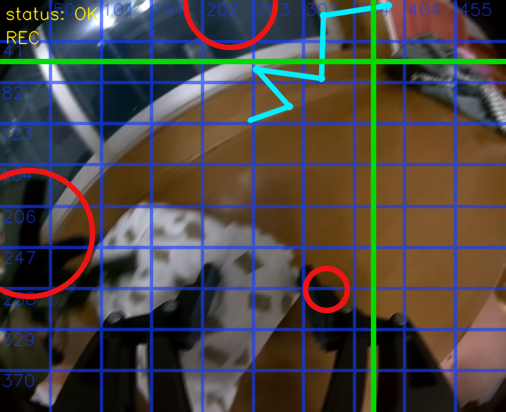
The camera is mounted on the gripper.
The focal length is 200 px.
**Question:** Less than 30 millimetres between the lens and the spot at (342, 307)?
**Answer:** no

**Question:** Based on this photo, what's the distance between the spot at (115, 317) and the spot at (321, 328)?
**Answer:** 92 millimetres

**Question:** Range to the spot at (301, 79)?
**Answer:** 274 millimetres

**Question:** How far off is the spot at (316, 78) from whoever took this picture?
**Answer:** 276 millimetres

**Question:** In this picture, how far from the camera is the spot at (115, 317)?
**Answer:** 63 millimetres

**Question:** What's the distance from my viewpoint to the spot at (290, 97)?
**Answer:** 292 millimetres

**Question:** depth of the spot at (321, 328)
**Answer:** 72 millimetres

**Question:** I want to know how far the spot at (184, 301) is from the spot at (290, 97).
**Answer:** 342 millimetres

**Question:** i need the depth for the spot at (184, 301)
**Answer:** 83 millimetres

